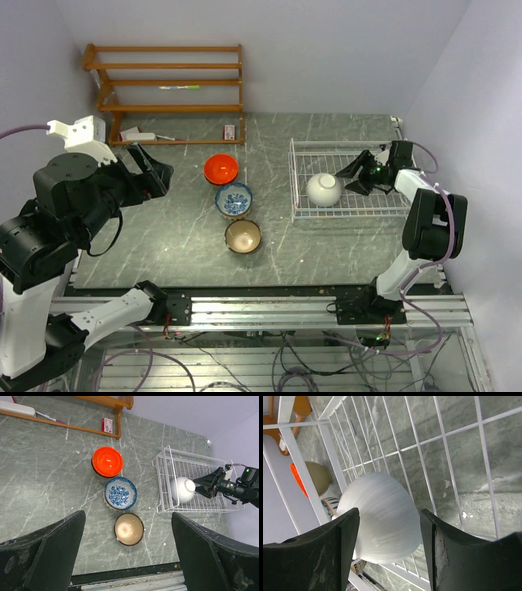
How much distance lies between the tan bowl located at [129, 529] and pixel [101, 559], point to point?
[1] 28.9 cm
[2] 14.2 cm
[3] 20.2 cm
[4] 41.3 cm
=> 2
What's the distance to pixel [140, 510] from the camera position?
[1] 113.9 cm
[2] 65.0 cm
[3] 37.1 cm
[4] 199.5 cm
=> 2
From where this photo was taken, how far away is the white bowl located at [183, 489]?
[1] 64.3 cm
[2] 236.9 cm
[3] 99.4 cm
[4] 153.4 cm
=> 1
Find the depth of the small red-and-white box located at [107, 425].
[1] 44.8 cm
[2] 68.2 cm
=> 2
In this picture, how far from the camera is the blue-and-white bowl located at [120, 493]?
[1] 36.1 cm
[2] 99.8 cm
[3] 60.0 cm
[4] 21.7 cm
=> 3
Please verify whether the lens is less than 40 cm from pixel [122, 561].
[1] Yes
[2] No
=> 2
